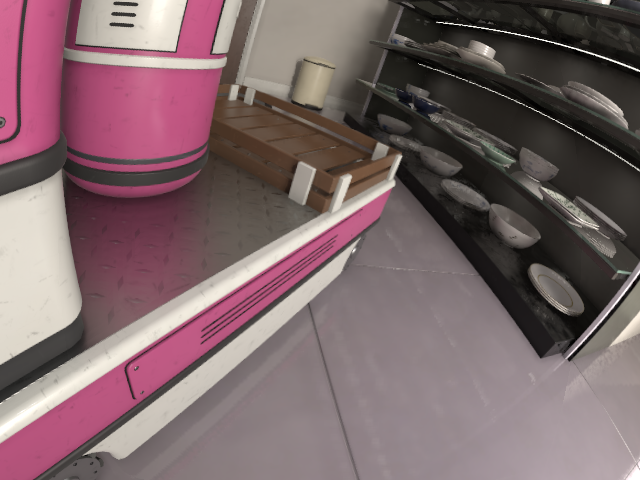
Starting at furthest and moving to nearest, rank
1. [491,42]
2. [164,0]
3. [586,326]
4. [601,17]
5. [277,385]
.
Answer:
[491,42]
[586,326]
[601,17]
[277,385]
[164,0]

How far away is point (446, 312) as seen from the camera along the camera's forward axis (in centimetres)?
80.1

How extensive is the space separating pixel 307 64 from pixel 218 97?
1582 mm

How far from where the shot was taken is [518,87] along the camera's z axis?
878 millimetres

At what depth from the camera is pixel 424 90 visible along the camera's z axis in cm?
216.3

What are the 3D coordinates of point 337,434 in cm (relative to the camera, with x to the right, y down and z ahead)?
(2.7, 30.4, 45.9)

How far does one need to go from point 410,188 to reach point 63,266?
1.435 metres

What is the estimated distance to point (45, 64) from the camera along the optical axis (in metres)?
0.099

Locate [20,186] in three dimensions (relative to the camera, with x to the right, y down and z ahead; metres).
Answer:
(-0.144, -0.026, 0.113)

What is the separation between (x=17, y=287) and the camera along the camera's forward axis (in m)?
0.134

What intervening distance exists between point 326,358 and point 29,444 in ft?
1.623

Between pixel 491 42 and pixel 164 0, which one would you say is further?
pixel 491 42

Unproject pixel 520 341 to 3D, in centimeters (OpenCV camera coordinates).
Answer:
(56.0, 28.3, 78.5)

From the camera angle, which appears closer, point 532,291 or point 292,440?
point 292,440

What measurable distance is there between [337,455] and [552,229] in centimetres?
132.5

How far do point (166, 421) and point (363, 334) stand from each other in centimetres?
42.3

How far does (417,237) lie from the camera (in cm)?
110.2

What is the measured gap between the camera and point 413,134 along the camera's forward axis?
2.331 meters

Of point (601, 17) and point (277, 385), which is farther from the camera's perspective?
point (601, 17)

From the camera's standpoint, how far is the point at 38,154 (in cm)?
11.8

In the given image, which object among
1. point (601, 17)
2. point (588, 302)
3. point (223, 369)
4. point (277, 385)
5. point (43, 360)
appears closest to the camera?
point (43, 360)

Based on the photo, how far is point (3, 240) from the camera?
0.383 feet

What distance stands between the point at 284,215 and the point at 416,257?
0.642 metres
